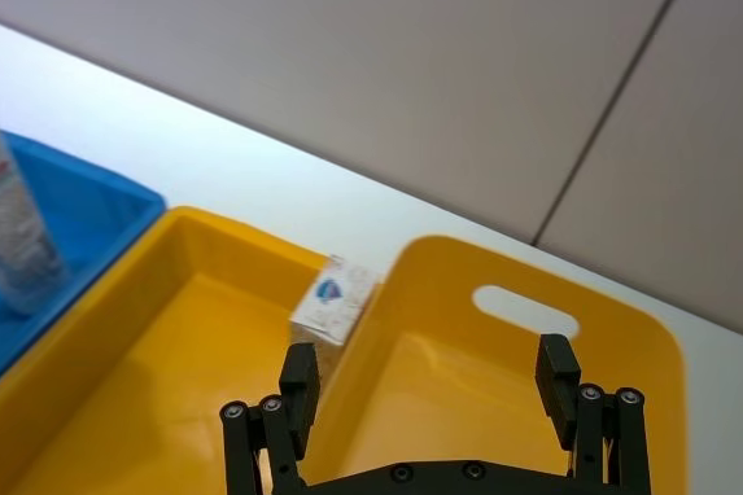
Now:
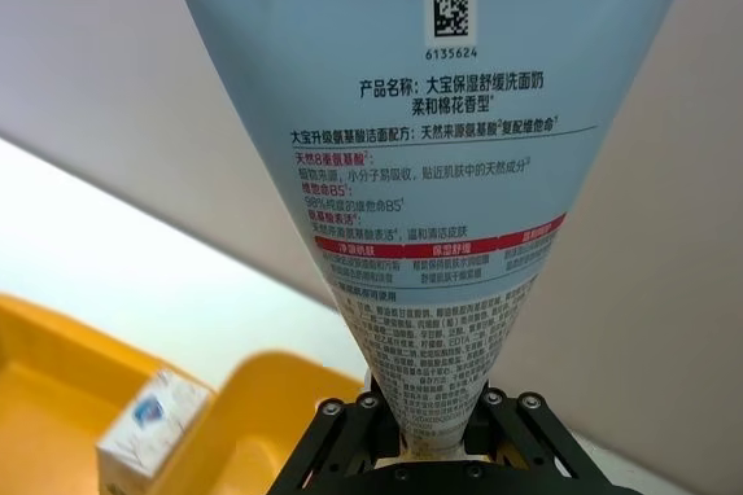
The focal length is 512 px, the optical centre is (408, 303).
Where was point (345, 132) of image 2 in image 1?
moved
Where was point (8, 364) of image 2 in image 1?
[194, 276]
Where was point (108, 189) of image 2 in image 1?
[249, 126]
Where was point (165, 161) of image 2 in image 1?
[300, 86]
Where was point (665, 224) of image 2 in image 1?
out of view
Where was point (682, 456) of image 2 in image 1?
out of view
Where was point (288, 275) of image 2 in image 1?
[422, 188]
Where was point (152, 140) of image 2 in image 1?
[287, 66]
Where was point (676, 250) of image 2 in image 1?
out of view
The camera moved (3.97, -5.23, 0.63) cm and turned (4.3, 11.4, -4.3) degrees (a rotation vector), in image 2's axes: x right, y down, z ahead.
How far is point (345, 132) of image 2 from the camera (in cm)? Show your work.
Same point in image 1: it moved, so can't triangulate
Estimated depth ≈ 7.6 cm
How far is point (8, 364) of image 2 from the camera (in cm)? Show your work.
Same point in image 1: (194, 276)
Lens distortion: small
Without the rotation = (194, 276) rotated by (-4.3, -11.4, 4.3) degrees = (64, 292)
Disparity in y = 292 - 364 = -72 px
Pixels from centre = 292 - 303 = -11 px
Depth = (focal length * move down - pixels from centre * move ahead) / disparity = (512 * (-5.23) - (-11) * 0.63) / (-72) = (-2677.76 - (-6.93)) / (-72) = -2670.83 / (-72) = 37.1 cm
